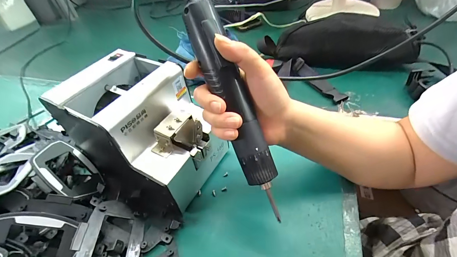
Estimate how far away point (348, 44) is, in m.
0.461
